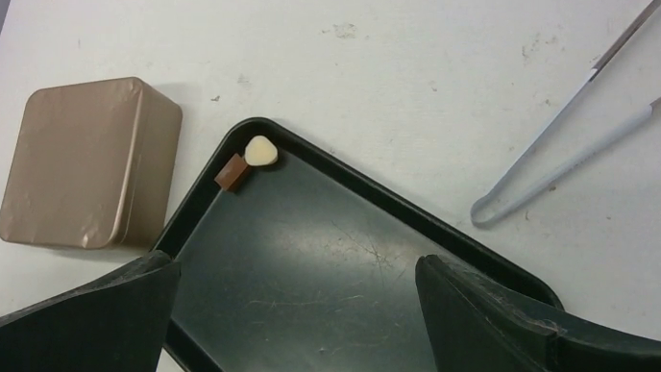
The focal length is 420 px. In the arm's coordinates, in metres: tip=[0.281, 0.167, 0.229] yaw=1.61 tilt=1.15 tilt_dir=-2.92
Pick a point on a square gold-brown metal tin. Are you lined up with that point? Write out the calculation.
Square gold-brown metal tin: pixel (98, 137)
Where the gripper would land if it went straight down: (401, 291)
Error right in the picture ≈ -0.294 m
Error up in the picture ≈ 0.161 m
Picture right, in the arm's axes = (cos(yaw), sin(yaw)) = (cos(1.61), sin(1.61)) = (-0.039, 0.999)
Picture up, in the arm's axes = (-sin(yaw), cos(yaw)) = (-0.999, -0.039)
Move = error right · picture right + error up · picture up = -0.294 · (-0.039, 0.999) + 0.161 · (-0.999, -0.039) = (-0.149, -0.300) m
Goal = tip + move = (0.281, 0.167) + (-0.149, -0.300) = (0.132, -0.133) m
Length of the move = √((-0.149)² + (-0.300)²) = 0.335 m
Lined up (within 0.02 m)? 0.335 ≥ 0.02, so no
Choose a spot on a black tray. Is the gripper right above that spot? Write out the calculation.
Black tray: pixel (296, 339)
Where the gripper would land if it went straight down: (401, 291)
Error right in the picture ≈ -0.096 m
Error up in the picture ≈ -0.041 m
Picture right, in the arm's axes = (cos(yaw), sin(yaw)) = (cos(1.61), sin(1.61)) = (-0.039, 0.999)
Picture up, in the arm's axes = (-sin(yaw), cos(yaw)) = (-0.999, -0.039)
Move = error right · picture right + error up · picture up = -0.096 · (-0.039, 0.999) + (-0.041) · (-0.999, -0.039) = (0.045, -0.094) m
Goal = tip + move = (0.281, 0.167) + (0.045, -0.094) = (0.326, 0.073) m
Length of the move = √(0.045² + (-0.094)²) = 0.104 m
Lined up (within 0.02 m)? 0.104 ≥ 0.02, so no
